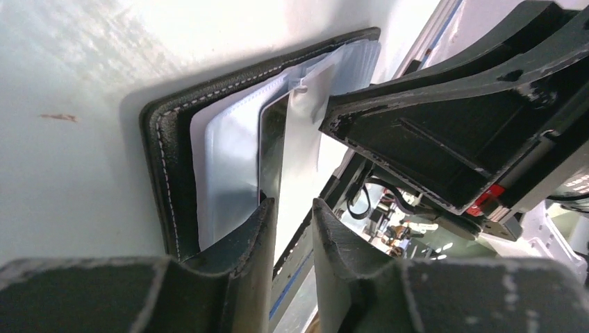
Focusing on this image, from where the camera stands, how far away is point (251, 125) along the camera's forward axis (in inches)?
4.20

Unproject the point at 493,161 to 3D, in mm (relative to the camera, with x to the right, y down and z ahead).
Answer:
(91, -3, 136)

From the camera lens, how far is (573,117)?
0.12 metres

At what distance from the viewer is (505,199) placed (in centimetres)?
14.3

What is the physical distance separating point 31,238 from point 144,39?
0.05 metres

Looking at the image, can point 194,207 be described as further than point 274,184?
No

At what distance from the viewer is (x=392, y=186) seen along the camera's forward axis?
1.051ft

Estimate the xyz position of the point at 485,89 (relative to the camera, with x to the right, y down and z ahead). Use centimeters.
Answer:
(7.9, -3.3, 12.3)

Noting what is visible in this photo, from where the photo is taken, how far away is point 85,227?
7.8 cm

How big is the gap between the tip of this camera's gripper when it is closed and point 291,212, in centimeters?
6.0

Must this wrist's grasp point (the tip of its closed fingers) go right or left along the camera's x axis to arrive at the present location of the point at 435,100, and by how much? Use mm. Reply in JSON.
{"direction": "right", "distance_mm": 63}

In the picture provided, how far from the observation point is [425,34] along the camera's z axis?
324 mm

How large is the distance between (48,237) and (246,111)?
63mm

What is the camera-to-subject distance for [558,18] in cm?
14.2

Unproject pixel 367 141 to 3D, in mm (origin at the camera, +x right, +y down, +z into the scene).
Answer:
(35, -13, 148)

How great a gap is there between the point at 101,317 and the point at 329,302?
57mm

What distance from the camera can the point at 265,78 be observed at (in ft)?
0.36

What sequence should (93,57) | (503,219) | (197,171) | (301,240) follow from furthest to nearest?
(301,240) → (503,219) → (197,171) → (93,57)

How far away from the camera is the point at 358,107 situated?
14.0cm

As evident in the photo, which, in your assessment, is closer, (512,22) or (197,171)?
(197,171)

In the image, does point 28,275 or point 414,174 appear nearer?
point 28,275

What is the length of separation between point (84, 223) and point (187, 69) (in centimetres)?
4.9

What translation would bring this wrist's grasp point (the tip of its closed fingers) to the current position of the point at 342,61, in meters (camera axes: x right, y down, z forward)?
(0.025, -0.072, 0.001)

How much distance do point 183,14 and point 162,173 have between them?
0.144ft

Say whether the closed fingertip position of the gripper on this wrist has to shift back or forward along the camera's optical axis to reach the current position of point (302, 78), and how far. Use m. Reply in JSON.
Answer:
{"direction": "back", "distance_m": 0.023}

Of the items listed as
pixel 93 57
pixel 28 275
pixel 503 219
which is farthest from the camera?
pixel 503 219

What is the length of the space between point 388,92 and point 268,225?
0.09 meters
